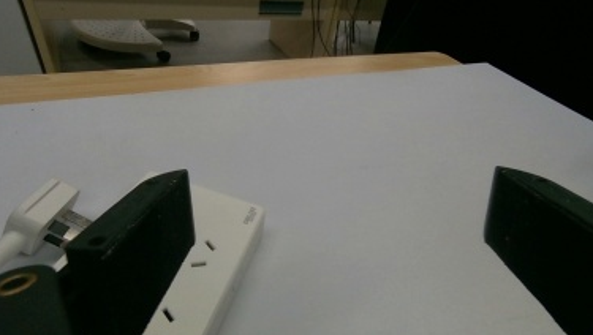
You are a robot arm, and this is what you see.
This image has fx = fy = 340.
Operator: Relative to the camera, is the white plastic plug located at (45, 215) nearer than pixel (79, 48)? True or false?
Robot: True
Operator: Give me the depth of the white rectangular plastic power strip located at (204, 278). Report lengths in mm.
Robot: Roughly 181 millimeters
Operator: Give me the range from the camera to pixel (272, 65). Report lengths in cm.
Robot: Roughly 49.7 centimeters
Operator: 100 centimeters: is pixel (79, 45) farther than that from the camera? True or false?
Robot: True
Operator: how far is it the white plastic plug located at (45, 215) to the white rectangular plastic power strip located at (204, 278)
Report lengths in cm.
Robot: Roughly 9.3 centimeters
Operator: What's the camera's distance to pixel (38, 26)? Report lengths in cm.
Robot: Roughly 107.8 centimeters
